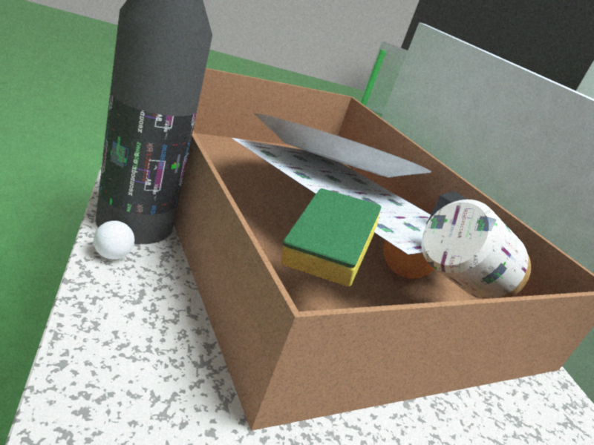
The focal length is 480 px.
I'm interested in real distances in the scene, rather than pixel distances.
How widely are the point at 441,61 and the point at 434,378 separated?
966mm

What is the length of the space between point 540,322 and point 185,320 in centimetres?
35.0

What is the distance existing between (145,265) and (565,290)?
0.480 metres

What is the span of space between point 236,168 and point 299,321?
1.626 ft

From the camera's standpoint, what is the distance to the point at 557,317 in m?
0.488

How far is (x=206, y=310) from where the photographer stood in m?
0.480

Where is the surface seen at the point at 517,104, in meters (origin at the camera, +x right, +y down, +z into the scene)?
(0.428, -0.229, 0.931)

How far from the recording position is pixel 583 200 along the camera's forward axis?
76.1 cm

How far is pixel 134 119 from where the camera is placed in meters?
0.467

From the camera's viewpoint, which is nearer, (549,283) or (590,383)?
(549,283)

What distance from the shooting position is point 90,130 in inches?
95.88

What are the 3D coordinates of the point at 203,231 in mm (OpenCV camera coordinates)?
(-97, 9, 495)

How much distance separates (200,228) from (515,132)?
27.35 inches

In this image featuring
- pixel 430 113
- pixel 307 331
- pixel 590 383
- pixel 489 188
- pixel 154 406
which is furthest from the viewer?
pixel 430 113

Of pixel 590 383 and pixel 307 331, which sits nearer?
pixel 307 331

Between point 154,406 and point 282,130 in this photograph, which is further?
point 282,130

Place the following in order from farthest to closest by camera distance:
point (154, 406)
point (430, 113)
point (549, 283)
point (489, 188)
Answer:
point (430, 113) > point (489, 188) > point (549, 283) > point (154, 406)

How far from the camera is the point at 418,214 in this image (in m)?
0.662

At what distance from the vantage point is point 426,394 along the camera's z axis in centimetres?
46.6

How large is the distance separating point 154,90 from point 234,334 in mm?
239

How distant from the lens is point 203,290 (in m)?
0.489

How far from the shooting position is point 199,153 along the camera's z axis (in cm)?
51.4

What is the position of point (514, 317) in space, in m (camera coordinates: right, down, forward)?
(0.205, 0.090, 0.451)
